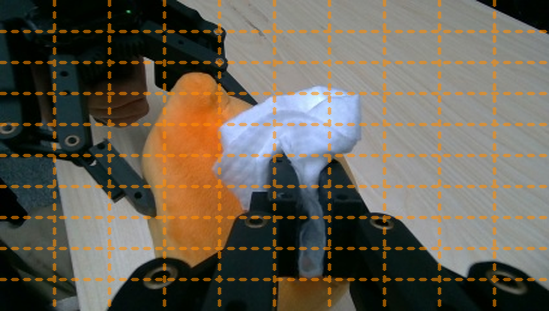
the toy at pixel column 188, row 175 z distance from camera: 3.9 in
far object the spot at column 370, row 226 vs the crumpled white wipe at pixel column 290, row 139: The crumpled white wipe at pixel column 290, row 139
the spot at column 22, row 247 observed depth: 11.0 in
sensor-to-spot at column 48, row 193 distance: 38.7 in
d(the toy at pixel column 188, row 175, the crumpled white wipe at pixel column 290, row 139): 1.5 in
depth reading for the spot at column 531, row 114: 11.4 in
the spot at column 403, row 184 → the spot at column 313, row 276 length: 7.4 in
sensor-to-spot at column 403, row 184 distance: 9.5 in
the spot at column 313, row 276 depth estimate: 3.2 in
